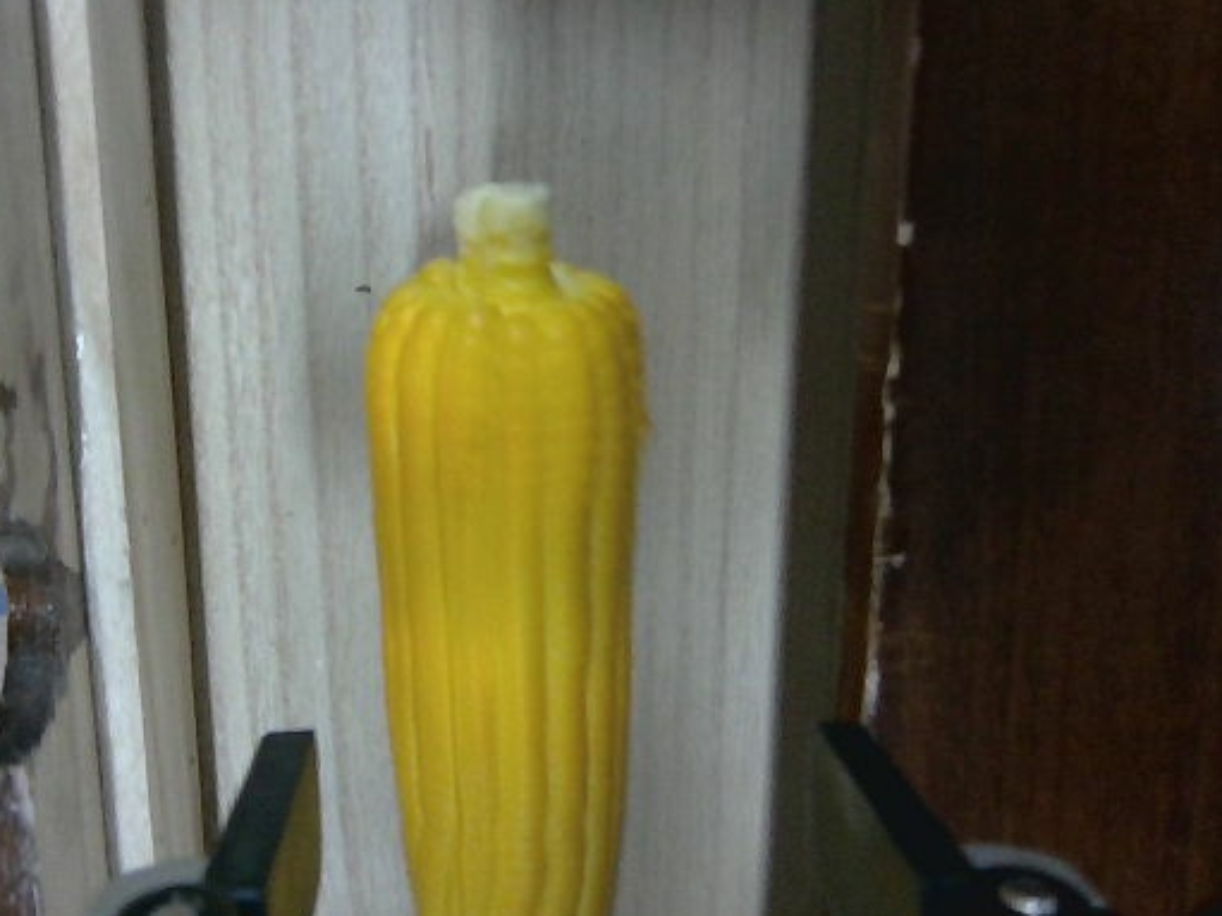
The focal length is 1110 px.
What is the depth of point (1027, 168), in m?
0.15
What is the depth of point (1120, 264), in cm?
15.3
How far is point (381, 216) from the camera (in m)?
0.23
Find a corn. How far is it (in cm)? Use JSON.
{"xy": [505, 350], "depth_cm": 19.4}
